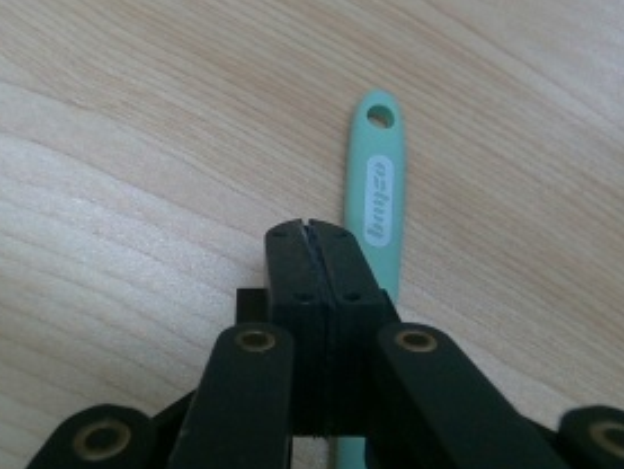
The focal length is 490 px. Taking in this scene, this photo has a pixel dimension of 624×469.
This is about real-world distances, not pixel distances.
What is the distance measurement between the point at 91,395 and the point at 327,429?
58mm

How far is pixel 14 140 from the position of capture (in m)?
0.12

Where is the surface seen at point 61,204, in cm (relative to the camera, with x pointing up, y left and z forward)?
(0.7, 6.2, 11.5)

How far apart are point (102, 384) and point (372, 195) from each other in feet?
0.26

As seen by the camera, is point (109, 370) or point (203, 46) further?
point (203, 46)

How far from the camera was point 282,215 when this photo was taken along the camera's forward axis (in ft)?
0.41

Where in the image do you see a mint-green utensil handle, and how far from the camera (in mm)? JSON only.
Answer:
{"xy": [377, 186], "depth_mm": 130}

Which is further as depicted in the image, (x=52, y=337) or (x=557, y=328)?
(x=557, y=328)

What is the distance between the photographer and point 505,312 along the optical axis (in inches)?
5.16

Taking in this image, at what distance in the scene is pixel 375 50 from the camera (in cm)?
14.6

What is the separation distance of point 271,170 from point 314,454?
0.07 meters

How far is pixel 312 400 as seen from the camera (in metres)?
0.08

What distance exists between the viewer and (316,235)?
0.10 m

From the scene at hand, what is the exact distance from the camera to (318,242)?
0.315ft

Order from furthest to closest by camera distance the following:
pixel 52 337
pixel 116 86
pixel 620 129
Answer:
pixel 620 129, pixel 116 86, pixel 52 337

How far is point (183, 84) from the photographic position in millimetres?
131

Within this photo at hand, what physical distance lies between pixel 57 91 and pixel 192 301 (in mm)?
67

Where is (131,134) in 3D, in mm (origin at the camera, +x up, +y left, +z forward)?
(26, 47, 124)
